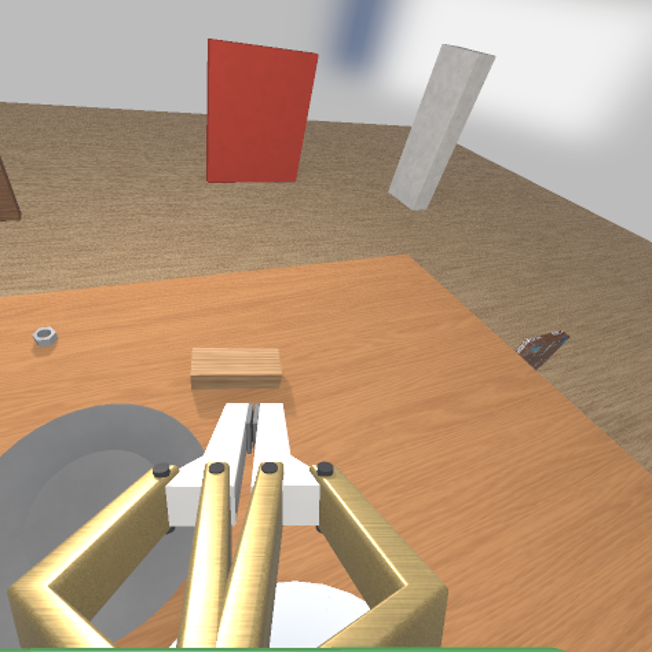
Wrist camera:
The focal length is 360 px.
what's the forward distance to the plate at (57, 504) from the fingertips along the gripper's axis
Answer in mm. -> Roughly 99 mm ahead of the tips.
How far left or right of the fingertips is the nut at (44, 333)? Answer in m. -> Probably 0.243 m left.
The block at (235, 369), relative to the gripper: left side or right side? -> Should be left.
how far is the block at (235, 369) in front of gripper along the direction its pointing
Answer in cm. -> 21.5 cm more.
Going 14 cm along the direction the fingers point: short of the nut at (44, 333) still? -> yes
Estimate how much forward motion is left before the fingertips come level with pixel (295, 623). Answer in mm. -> Pixel (295, 623) is 48 mm ahead.
